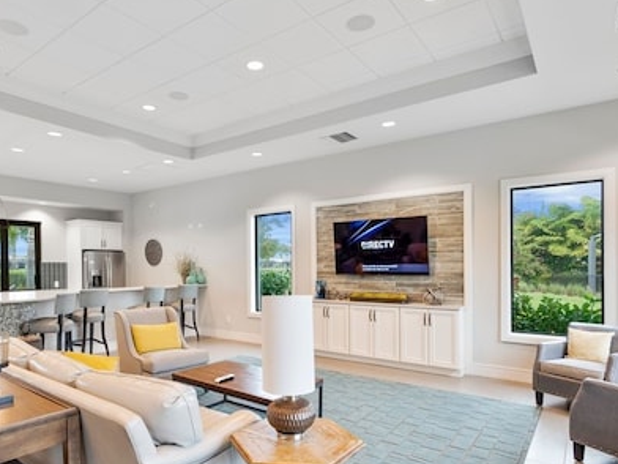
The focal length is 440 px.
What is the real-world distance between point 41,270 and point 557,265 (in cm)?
936

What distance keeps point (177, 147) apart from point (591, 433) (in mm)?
5881

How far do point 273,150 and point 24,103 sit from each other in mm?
3138

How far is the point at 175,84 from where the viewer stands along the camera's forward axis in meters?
4.73

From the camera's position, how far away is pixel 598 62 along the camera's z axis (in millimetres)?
3993

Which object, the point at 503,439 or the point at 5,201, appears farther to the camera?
the point at 5,201

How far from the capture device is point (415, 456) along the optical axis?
123 inches

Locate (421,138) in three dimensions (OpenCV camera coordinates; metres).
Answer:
(1.46, -1.21, 6.04)

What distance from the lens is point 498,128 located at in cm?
552

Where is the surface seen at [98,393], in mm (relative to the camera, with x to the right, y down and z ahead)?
(-997, 765, 1947)

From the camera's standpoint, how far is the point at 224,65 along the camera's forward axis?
4355mm

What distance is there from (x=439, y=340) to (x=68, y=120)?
5.16 metres

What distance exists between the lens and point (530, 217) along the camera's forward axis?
5.35 metres

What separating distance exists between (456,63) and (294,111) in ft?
6.50

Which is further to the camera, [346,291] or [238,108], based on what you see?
[346,291]

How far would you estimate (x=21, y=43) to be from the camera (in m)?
3.74

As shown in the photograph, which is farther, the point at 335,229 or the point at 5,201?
the point at 5,201

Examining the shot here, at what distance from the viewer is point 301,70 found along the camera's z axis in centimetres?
456

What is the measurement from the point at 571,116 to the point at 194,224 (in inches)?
247

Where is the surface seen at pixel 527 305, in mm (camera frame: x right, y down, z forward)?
(2526, 879, 5304)

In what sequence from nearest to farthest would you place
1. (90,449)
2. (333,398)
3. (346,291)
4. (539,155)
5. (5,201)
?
(90,449), (333,398), (539,155), (346,291), (5,201)

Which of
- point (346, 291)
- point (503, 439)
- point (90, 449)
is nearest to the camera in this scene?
point (90, 449)

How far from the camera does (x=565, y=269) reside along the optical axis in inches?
202
